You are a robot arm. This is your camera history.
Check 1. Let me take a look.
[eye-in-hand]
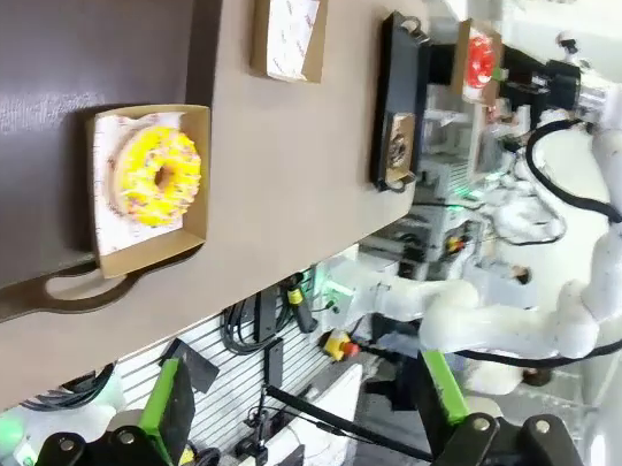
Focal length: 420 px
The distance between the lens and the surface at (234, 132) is 48.2 cm.
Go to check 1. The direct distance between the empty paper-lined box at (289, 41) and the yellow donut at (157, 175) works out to 28.3 cm.
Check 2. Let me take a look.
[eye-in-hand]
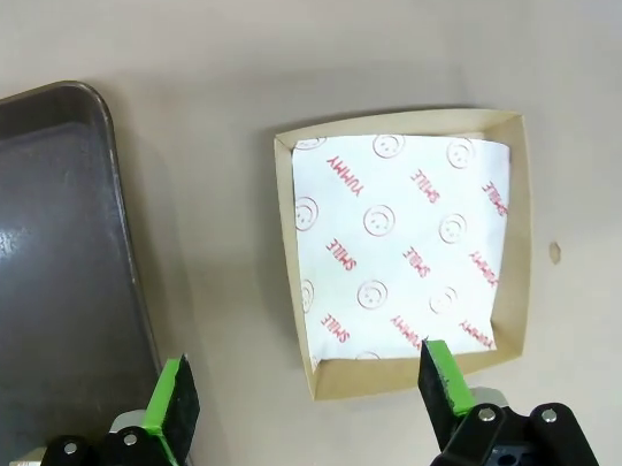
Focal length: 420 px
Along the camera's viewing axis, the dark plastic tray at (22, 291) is 21.9 cm out.
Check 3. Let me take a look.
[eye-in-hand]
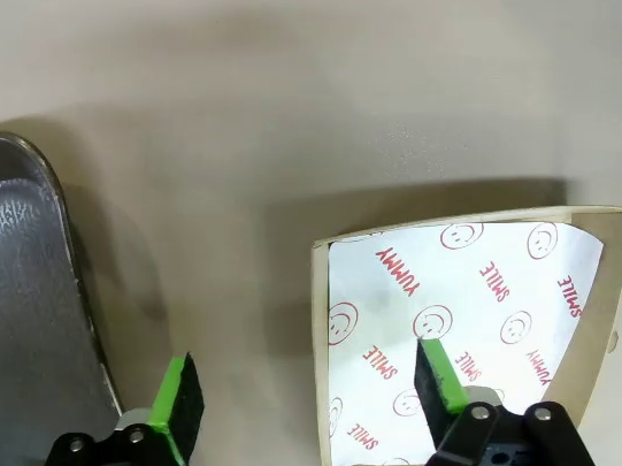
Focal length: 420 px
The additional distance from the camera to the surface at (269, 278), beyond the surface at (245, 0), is 3.0 cm.
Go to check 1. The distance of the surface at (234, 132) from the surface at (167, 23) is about 16.1 cm.
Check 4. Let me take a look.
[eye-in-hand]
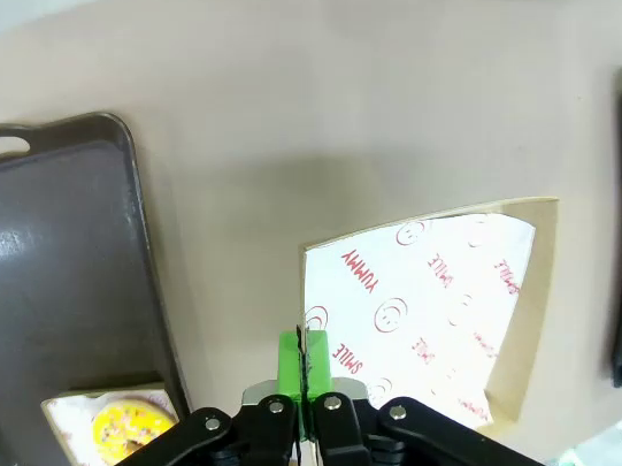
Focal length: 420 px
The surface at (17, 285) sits 31.5 cm from the camera.
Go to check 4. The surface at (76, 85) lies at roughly 29.0 cm from the camera.
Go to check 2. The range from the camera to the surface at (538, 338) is 25.5 cm.
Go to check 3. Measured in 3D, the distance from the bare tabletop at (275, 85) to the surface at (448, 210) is 8.1 cm.
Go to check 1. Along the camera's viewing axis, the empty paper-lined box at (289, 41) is 52.8 cm out.
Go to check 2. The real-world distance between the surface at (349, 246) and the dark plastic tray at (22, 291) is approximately 20.7 cm.
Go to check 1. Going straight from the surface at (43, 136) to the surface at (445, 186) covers 245.3 cm.
